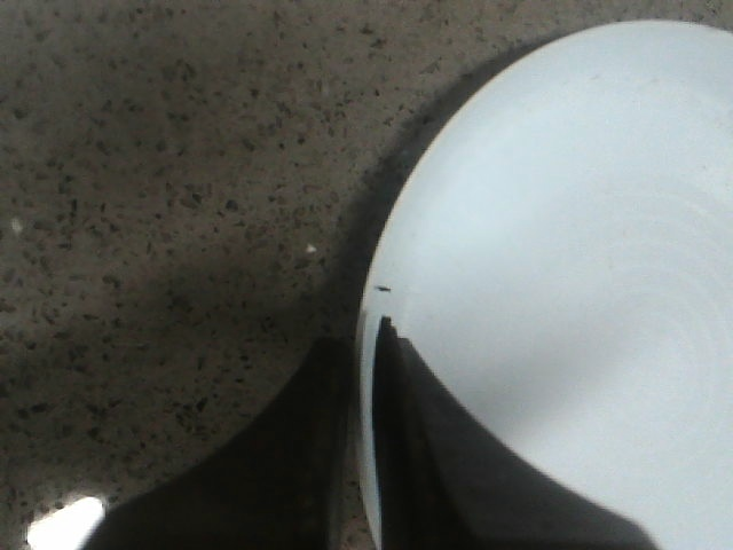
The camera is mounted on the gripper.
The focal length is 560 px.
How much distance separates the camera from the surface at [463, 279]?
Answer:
15.0 centimeters
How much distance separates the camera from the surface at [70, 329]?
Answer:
12.3 centimeters
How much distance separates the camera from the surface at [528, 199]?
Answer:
15.5 centimeters
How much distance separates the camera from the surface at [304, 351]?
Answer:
13.6 centimeters
